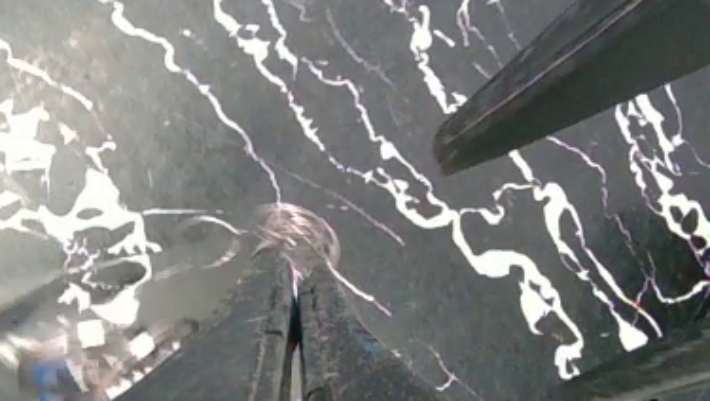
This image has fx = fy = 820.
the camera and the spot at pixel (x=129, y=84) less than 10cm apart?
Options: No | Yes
No
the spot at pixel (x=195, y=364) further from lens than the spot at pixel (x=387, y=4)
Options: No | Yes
No
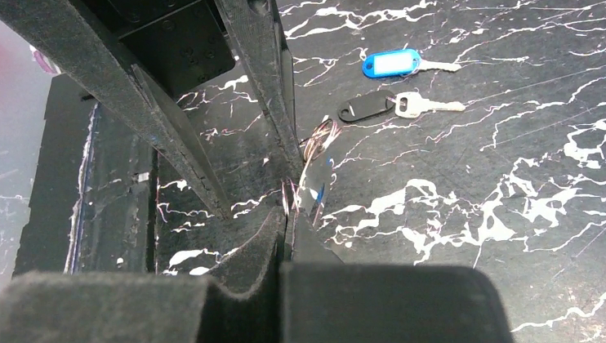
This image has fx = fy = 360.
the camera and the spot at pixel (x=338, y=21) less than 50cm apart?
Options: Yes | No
Yes
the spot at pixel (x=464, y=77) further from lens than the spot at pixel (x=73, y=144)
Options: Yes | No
No
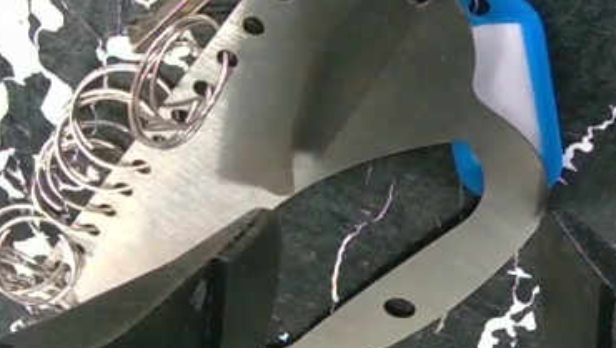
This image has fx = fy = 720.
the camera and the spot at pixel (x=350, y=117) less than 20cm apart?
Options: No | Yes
Yes
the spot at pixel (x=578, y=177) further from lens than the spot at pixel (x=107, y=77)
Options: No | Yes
No
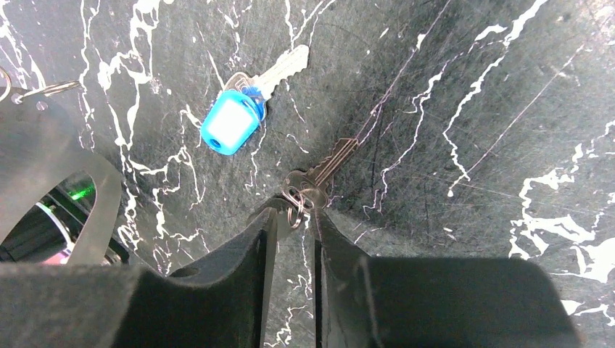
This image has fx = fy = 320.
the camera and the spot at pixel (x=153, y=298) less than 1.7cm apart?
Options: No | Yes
No
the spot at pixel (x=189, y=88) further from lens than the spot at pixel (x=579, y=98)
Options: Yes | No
Yes
